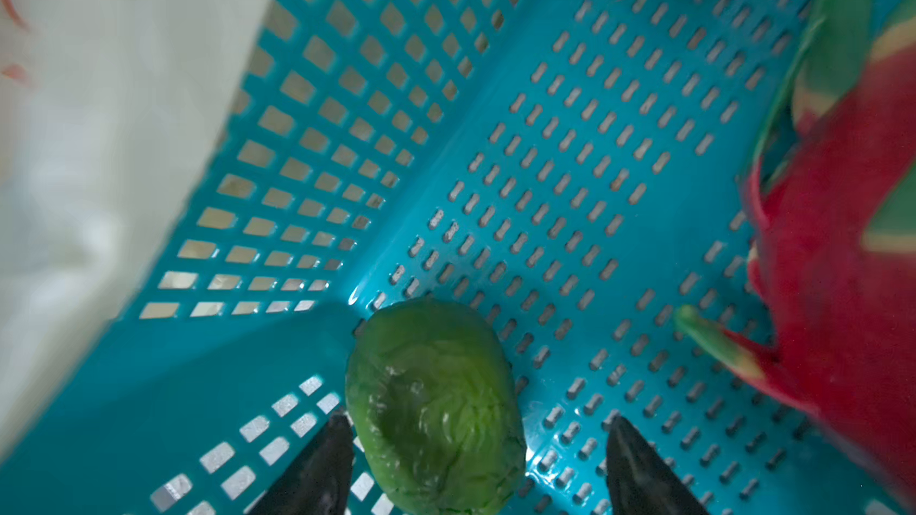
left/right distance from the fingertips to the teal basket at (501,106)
5 millimeters right

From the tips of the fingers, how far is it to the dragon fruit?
91 millimeters

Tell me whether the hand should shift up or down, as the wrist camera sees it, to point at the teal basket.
up

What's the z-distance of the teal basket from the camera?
162 millimeters

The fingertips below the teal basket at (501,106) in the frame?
yes

